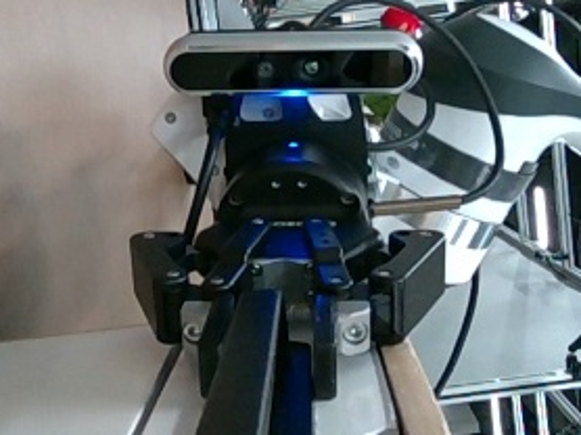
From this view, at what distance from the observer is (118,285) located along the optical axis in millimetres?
709

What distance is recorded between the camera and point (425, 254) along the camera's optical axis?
336mm

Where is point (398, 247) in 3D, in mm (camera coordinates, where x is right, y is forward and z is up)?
(46, 349, -13)

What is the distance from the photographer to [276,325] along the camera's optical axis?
0.210 metres

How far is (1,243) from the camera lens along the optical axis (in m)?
0.460

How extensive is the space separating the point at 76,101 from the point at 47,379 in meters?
0.363

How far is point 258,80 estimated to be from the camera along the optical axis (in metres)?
0.345

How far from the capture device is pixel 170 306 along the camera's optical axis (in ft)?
1.039

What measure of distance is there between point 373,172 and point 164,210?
0.577 m

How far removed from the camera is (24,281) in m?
0.491

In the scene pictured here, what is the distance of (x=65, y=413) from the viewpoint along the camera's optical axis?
290 millimetres

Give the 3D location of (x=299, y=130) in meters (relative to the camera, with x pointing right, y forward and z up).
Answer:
(0.004, 0.370, 0.040)

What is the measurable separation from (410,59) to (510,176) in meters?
0.213

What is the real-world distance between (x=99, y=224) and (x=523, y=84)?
0.360m

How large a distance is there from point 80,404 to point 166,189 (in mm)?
717

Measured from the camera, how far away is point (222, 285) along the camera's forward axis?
0.290 metres

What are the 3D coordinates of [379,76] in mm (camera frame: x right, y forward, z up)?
(38, 346, 61)
